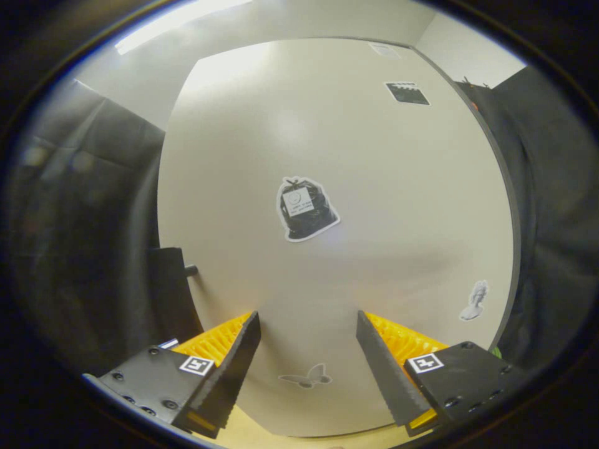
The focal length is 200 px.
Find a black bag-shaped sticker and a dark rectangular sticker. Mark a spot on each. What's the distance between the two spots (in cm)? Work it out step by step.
Black bag-shaped sticker: pixel (309, 216), depth ≈ 14.3 cm
Dark rectangular sticker: pixel (404, 97), depth ≈ 14.7 cm
Gap across the image ≈ 17.2 cm
Depth gap = 14.7 - 14.3 = 0.4 cm
Total distance = √(gap across the image² + depth gap²) = √(17.2² + 0.4²) = 17.2 cm
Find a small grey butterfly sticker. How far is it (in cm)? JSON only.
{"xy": [315, 378], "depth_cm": 13.2}
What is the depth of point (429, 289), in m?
0.133
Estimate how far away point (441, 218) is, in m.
0.136
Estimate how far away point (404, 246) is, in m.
0.137
